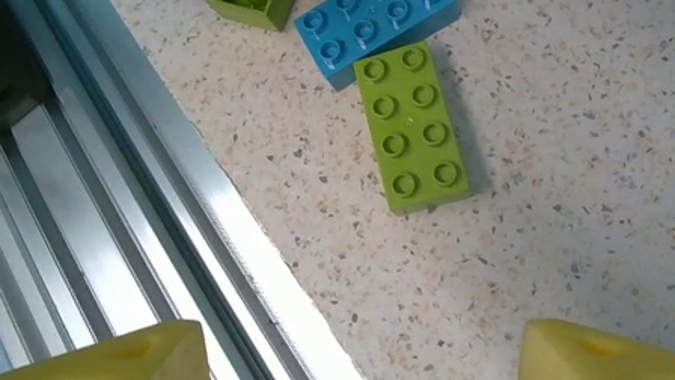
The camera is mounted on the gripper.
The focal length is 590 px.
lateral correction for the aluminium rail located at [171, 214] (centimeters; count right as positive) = -8.5
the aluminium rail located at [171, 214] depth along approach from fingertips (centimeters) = 15.4
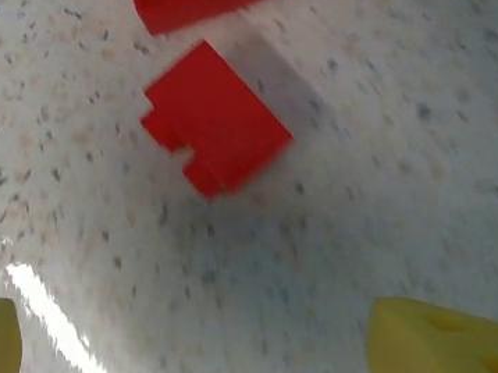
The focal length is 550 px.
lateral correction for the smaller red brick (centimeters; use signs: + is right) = +0.5
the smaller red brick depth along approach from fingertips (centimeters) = 4.4
